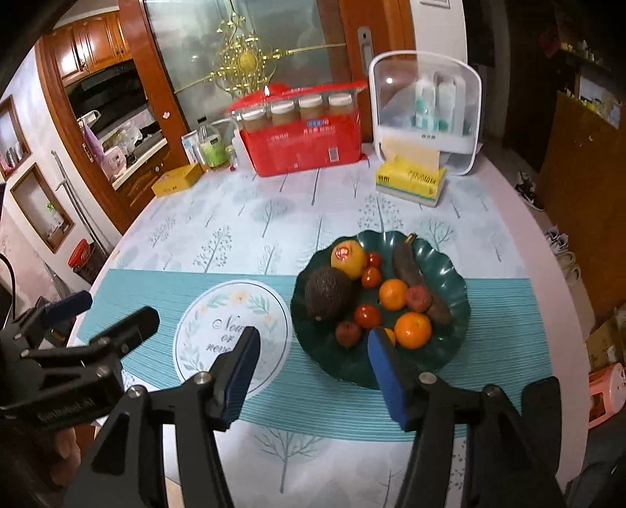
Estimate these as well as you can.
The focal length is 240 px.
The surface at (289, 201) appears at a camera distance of 20.1 inches.
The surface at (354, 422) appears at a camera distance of 9.1 inches.
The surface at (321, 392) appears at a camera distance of 10.3 inches.
